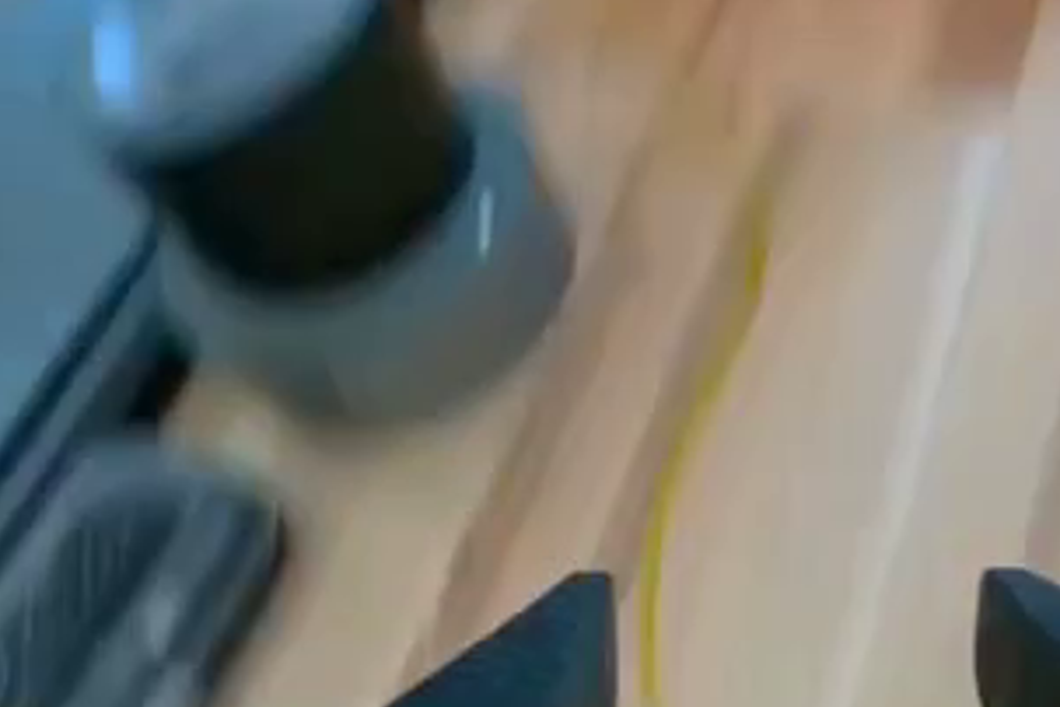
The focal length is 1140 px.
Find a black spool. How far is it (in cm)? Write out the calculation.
Location: (278, 110)
Edges: (129, 177), (428, 47)
Size in pixels = √((428 - 129)² + (177 - 47)²) = 326 px
True size ≈ 9.3 cm
Distance = focal length × true size / size in pixels = 1140 × 9.3 / 326 = 32.5 cm
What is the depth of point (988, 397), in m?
0.34
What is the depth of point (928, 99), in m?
0.42
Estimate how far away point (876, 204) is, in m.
0.39
